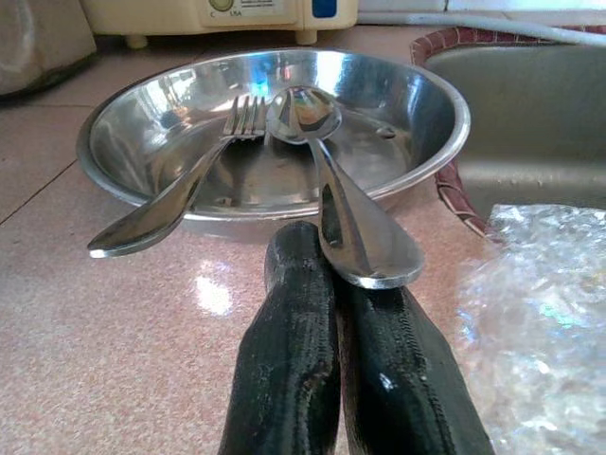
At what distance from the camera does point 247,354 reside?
0.200ft

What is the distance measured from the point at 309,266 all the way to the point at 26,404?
0.097 meters

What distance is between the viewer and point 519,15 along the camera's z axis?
1.297ft

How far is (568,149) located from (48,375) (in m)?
0.479

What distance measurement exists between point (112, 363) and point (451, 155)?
0.135 m

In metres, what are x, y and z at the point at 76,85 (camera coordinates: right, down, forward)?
(-0.174, -0.107, 0.290)

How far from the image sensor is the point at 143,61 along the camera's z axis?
12.72 inches

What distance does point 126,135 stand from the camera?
18.8 cm

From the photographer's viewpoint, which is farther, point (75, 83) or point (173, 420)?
point (75, 83)

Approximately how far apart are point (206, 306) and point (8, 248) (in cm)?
9.6

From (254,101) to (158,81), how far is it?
0.173 feet

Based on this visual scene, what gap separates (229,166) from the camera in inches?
8.31

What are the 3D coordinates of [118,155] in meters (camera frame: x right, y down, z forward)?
(-0.085, -0.032, 0.175)

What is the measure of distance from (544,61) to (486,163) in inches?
4.34

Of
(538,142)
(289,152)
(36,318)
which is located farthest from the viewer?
(538,142)

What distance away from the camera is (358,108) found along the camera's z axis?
0.223 metres

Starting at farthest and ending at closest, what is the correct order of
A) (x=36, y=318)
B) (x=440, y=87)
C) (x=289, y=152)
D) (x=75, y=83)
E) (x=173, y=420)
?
(x=75, y=83) > (x=289, y=152) > (x=440, y=87) > (x=36, y=318) > (x=173, y=420)

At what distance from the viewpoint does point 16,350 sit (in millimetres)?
122

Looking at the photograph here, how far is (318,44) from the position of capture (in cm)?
33.5

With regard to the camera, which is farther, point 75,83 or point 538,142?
point 538,142

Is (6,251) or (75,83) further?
(75,83)

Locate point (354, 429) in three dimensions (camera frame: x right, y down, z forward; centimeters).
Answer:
(0.8, 3.3, 6.2)

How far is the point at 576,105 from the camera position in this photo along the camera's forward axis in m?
0.373
